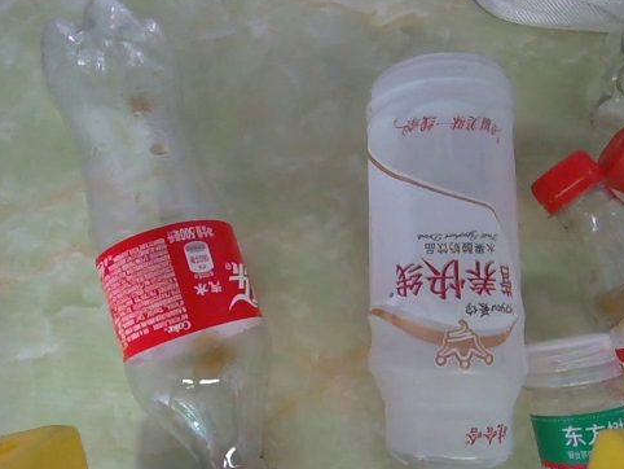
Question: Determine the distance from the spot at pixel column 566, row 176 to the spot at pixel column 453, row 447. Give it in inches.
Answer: 5.2 in.

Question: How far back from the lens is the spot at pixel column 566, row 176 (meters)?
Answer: 0.231 m.

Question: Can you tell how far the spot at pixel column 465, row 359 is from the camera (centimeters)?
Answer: 18.7 cm.

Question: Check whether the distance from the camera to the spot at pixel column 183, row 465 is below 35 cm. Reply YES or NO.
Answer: YES.

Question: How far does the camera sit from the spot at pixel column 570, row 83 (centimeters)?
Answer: 28.6 cm.

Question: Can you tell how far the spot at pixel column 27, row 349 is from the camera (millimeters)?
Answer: 258 mm.

